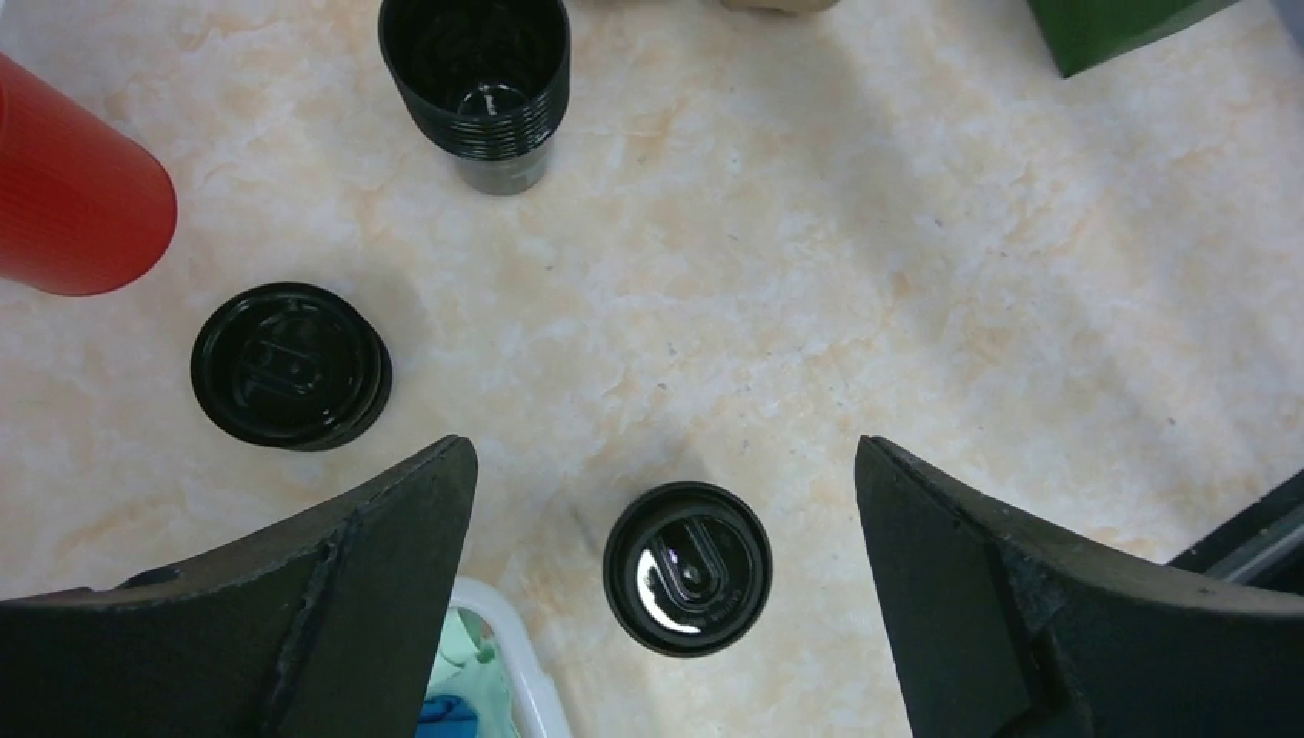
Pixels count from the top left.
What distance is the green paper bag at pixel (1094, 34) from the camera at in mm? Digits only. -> 488
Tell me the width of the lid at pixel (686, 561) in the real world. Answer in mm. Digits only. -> 84
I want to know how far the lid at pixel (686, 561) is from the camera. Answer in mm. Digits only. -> 335
